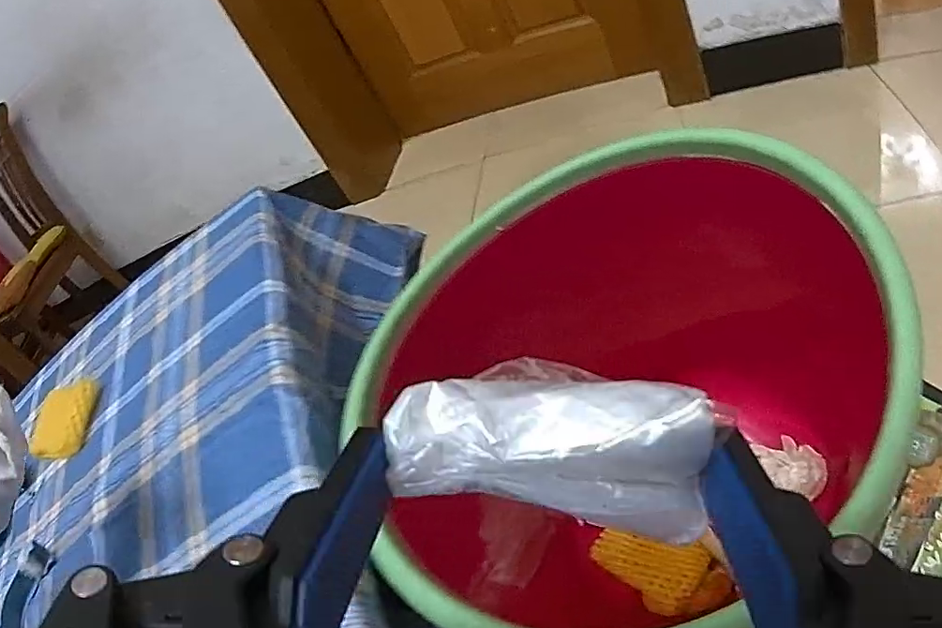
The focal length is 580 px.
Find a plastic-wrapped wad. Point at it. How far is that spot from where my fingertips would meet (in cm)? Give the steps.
Where the fingertips would meet: at (549, 449), depth ≈ 12.9 cm
Plastic-wrapped wad: at (553, 446), depth ≈ 10.8 cm
Forward = object depth - fingertip depth = 10.8 - 12.9 = -2.1 cm
Right of the fingertips ≈ 0.1 cm
Down from the fingertips ≈ -0.7 cm
Straight-line distance = √(forward² + right² + down²) = √((-2.1)² + 0.1² + (-0.7)²) = 2.2 cm
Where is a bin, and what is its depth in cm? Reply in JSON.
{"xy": [731, 296], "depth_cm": 33.1}
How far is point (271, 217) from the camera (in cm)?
40.1
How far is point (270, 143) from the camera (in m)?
1.41
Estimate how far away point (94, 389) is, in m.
0.31
